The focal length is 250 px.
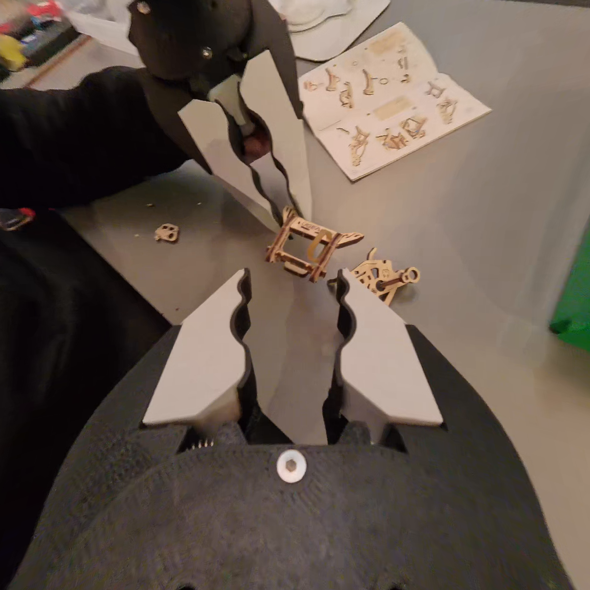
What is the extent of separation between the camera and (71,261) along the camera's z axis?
261mm

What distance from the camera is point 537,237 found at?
0.207 metres

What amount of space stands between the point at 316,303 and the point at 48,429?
8.57 inches

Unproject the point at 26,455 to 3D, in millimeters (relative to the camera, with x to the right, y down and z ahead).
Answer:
(-172, 103, 159)

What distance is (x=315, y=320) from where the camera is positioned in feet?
0.720

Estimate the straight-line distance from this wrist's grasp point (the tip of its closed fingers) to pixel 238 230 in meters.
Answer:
0.147

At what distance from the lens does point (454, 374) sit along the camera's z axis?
7.4 cm

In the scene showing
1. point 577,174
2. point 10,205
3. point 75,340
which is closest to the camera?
point 75,340

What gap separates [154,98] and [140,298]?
191 millimetres

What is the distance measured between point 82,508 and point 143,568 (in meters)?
0.019

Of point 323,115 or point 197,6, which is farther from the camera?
point 323,115

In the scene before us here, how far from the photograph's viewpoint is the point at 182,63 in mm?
145

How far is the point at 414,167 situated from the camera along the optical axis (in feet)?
0.843

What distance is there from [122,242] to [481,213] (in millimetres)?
387

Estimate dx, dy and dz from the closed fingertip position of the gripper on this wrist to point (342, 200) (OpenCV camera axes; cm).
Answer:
(4.9, -8.5, 10.8)

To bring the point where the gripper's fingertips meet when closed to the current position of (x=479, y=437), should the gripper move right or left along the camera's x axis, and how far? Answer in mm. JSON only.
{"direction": "right", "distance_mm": 43}

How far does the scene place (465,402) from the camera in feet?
0.217

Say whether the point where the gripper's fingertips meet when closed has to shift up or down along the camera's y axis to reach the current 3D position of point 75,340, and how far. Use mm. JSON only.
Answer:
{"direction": "down", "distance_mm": 51}

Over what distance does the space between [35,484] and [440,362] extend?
276mm

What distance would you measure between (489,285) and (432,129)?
0.602 feet

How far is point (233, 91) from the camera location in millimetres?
165

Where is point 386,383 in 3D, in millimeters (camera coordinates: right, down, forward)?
(26, 25, 71)

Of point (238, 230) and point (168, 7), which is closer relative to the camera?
point (168, 7)

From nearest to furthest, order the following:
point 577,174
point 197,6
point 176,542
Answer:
point 176,542 → point 197,6 → point 577,174

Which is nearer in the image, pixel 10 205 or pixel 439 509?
pixel 439 509

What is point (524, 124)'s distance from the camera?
0.248 meters

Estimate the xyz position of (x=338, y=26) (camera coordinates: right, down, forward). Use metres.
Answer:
(0.065, -0.398, 0.367)
